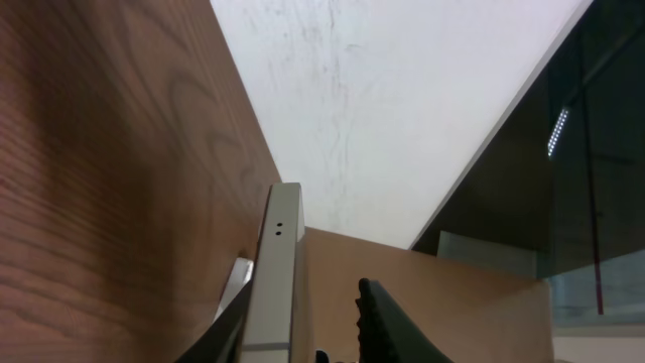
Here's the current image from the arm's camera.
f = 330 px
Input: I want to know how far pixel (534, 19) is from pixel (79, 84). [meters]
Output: It's about 0.378 meters.
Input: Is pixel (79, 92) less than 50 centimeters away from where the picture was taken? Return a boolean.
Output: true
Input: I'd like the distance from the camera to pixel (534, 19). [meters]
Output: Somewhere near 0.290 meters.
